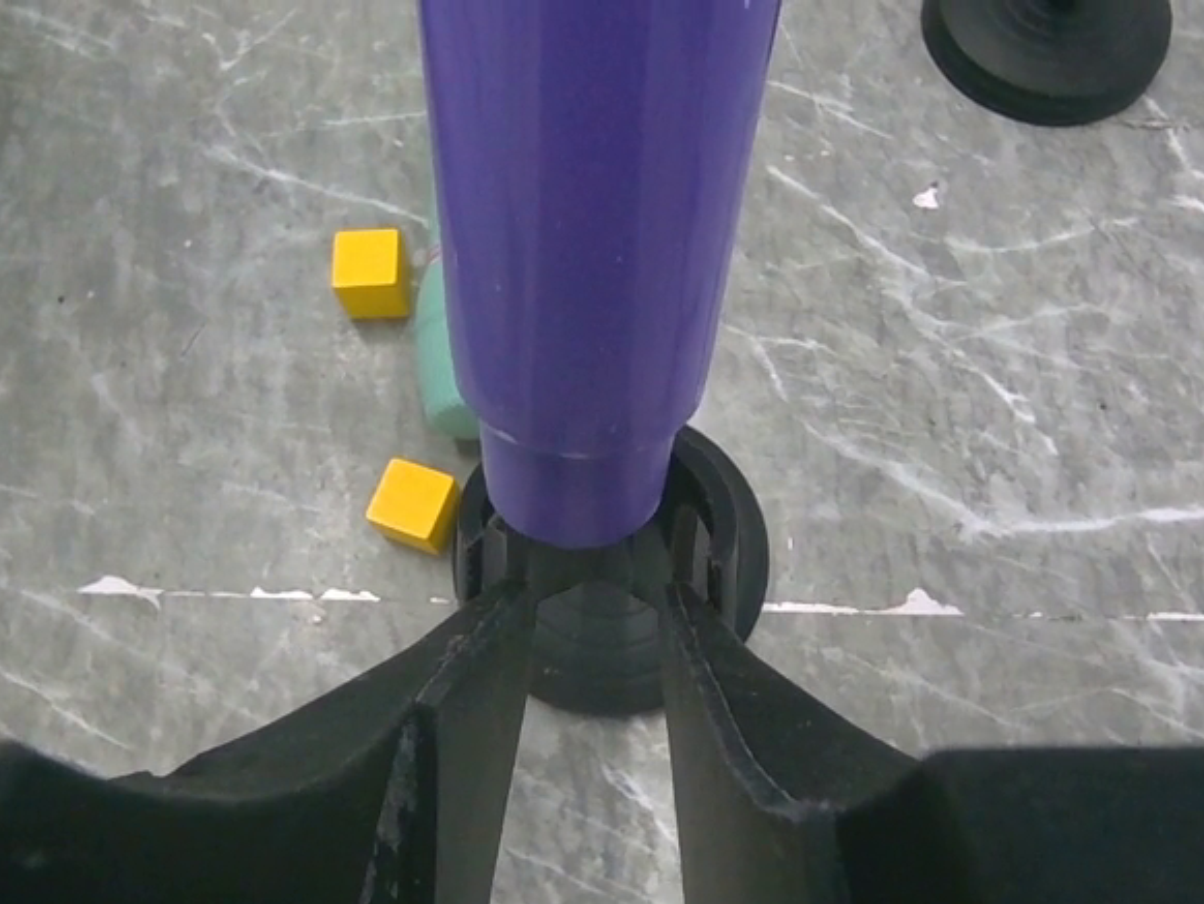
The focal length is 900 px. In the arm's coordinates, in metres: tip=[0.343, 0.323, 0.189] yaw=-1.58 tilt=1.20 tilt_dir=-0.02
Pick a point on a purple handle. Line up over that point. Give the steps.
Purple handle: pixel (594, 94)
Spot straight below the gripper: (585, 605)
Error right in the image ≈ 0.004 m
Error up in the image ≈ 0.022 m
Image right, in the arm's axes = (cos(yaw), sin(yaw)) = (cos(-1.58), sin(-1.58)) = (-0.009, -1.000)
Image up, in the arm's axes = (-sin(yaw), cos(yaw)) = (1.000, -0.009)
Move = error right * image right + error up * image up = 0.004 * (-0.009, -1.000) + 0.022 * (1.000, -0.009) = (0.022, -0.004) m
Goal = tip + move = (0.343, 0.323) + (0.022, -0.004) = (0.365, 0.319) m
Length of the move = sqrt(0.022^2 + (-0.004)^2) = 0.022 m
Lined up before the move (within 0.02 m)? 0.022 >= 0.02, so no
